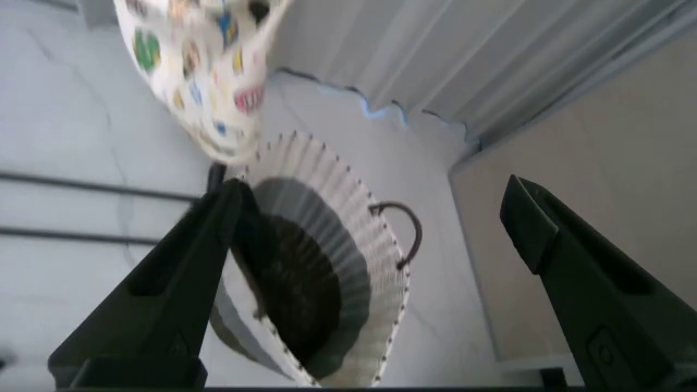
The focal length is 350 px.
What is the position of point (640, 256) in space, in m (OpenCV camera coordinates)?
(0.795, 0.164, 0.938)

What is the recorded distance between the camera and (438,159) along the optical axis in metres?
1.584

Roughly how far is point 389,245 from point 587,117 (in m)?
0.841

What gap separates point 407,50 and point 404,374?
1.109m

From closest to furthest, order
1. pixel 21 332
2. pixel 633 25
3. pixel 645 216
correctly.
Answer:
pixel 21 332 < pixel 645 216 < pixel 633 25

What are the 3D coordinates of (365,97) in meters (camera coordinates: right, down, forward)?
(0.088, -0.423, 1.530)

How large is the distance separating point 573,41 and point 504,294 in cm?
95.4

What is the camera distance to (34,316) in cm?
78.4

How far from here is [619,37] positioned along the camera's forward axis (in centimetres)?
120.1

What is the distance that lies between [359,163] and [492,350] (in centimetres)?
83.3

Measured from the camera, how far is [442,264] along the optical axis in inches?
52.51

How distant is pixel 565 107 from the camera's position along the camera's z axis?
1.169 metres

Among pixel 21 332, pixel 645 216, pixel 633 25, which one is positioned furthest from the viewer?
pixel 633 25

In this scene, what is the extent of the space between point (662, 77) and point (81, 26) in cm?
173.4

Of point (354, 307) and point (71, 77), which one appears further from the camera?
point (71, 77)

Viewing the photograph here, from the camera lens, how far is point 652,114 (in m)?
0.964

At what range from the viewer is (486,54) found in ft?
4.409

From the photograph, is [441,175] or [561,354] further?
[441,175]

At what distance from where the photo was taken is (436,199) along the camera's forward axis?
4.820 feet

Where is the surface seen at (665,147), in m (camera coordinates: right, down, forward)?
(0.855, -0.127, 0.930)

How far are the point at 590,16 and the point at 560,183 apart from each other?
591mm

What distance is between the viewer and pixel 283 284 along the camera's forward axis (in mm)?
1019

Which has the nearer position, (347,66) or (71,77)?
(71,77)
